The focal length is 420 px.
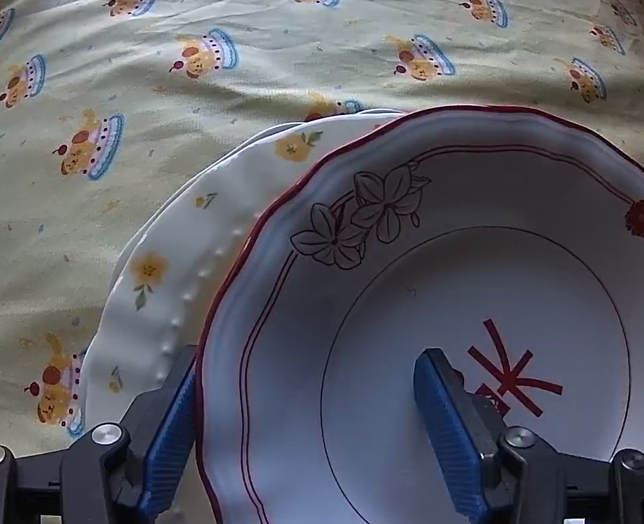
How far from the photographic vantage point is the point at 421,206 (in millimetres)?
120

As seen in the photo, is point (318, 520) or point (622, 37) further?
point (622, 37)

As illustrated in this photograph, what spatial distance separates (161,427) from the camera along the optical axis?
8.0cm

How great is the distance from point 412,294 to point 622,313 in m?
0.08

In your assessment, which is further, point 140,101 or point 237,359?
point 140,101

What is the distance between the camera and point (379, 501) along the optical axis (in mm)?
110

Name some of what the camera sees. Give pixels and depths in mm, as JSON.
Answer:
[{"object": "yellow tablecloth", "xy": [307, 10], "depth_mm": 207}]

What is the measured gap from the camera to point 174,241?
0.395 ft

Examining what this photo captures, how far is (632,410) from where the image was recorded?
110 millimetres

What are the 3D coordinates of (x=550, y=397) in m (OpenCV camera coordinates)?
(0.076, 0.045, 0.118)

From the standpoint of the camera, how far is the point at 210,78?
0.18 m

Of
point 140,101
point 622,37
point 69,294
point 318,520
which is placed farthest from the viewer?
point 622,37

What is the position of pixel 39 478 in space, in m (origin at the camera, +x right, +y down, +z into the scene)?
(-0.056, 0.045, 0.061)

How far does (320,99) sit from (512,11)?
0.17m

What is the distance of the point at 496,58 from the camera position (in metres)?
0.21

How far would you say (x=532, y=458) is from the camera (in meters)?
0.07

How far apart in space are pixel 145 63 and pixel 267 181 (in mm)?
122

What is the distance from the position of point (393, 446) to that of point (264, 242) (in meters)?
0.07
